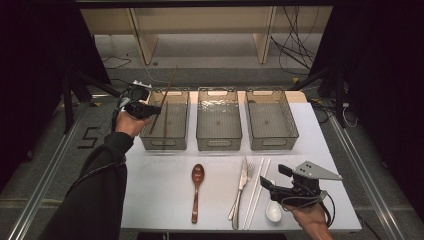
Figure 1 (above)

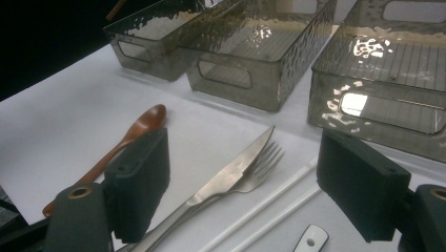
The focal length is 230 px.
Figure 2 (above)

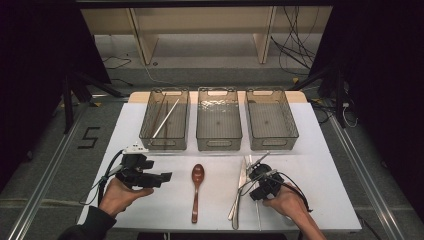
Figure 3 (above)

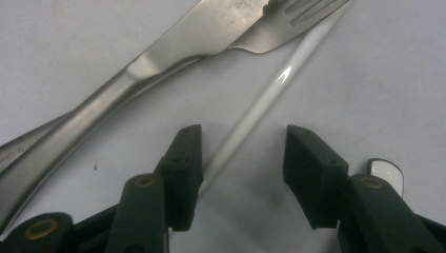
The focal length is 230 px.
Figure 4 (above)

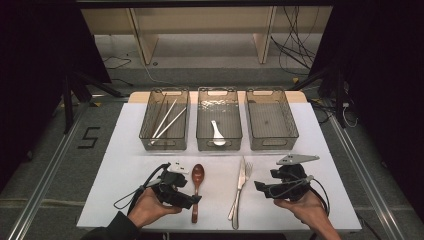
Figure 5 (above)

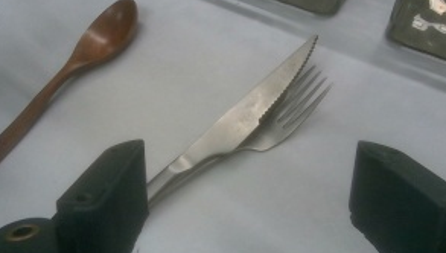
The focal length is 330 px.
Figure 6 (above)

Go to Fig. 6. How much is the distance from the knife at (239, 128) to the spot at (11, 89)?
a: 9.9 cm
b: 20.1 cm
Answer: b
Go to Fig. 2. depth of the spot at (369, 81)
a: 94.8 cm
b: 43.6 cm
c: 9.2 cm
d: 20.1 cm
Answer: d
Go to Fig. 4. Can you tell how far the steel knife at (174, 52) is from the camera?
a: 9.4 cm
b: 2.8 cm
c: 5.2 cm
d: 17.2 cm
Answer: a
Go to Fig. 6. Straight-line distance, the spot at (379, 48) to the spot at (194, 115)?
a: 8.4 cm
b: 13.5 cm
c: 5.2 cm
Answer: b
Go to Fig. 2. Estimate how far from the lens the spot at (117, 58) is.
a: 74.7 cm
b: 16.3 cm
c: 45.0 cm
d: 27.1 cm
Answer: c
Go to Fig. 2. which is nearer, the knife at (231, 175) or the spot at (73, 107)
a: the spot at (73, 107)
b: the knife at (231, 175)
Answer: b
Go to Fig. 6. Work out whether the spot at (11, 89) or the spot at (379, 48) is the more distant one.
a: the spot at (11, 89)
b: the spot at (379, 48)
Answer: a
